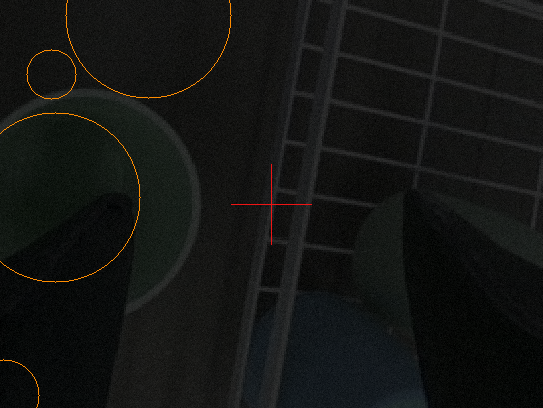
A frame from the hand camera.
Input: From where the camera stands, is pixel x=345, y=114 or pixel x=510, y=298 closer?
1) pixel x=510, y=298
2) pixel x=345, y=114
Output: 1
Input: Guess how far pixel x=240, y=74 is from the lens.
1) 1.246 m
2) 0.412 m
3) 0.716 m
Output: 2
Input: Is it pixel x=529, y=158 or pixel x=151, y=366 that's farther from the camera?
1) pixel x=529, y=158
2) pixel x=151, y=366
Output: 1
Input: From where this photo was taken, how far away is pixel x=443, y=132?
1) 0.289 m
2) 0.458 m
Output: 2
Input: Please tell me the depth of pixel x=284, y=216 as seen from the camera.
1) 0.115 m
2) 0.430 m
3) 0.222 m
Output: 2
